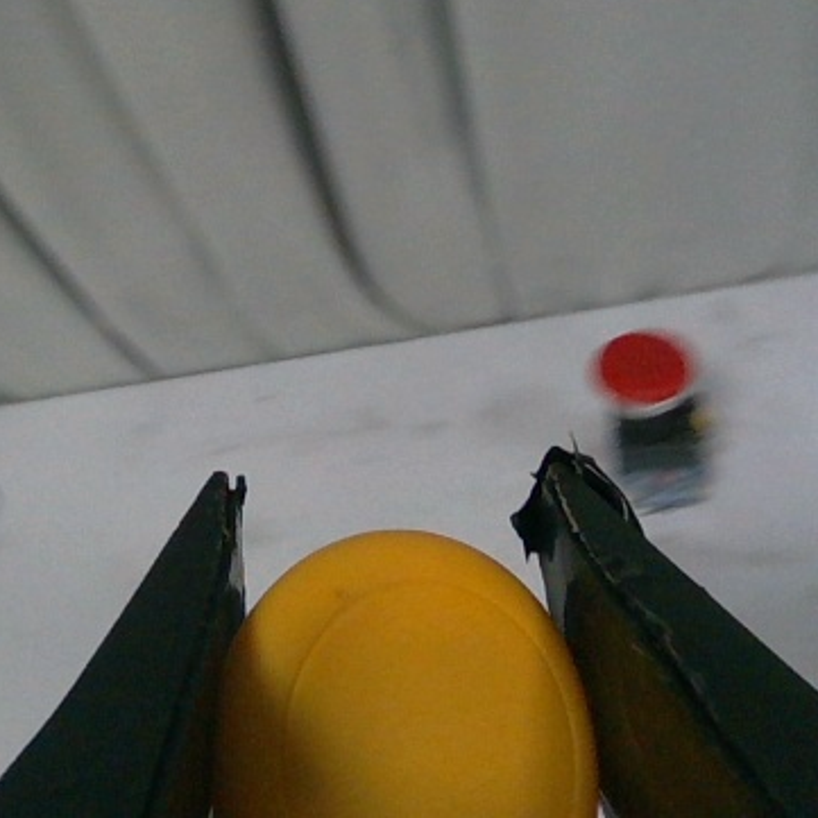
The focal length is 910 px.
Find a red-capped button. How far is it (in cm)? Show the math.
Pixel: (646, 365)
Edge pixels: (594, 369), (694, 369)
Span in pixels = 694 - 594 = 100 px
Actual span ≈ 3.7 cm
Depth = focal length · actual span / span in pixels = 910 · 3.7 / 100 = 33.7 cm
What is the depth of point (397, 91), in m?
0.381
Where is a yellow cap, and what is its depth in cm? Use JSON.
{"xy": [399, 683], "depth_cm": 7.9}
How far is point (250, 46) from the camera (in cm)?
36.9
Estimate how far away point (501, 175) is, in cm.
41.3
